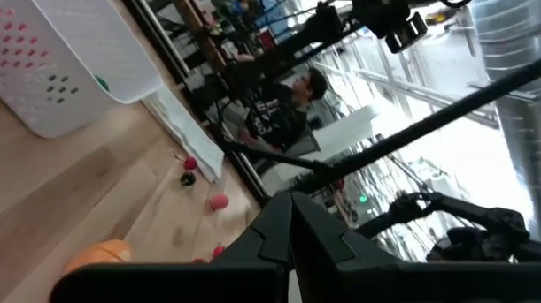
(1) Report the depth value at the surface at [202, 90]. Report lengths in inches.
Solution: 28.1 in
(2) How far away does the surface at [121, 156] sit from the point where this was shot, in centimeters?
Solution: 35.0 cm
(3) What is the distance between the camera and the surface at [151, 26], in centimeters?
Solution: 68.0 cm
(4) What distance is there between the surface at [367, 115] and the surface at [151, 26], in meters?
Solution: 4.341 m
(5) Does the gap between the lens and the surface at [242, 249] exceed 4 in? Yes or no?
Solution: No
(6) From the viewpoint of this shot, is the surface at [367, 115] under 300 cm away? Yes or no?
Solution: No
